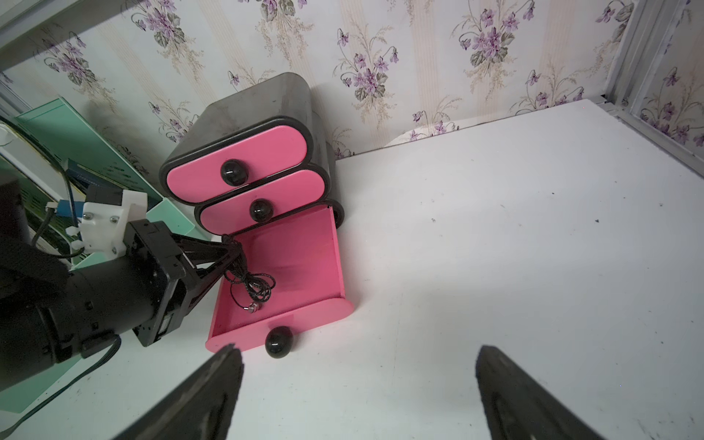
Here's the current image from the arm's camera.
Measured from the fingertips, the pulled-out bottom drawer at (305, 259) is 28.1 centimetres away.
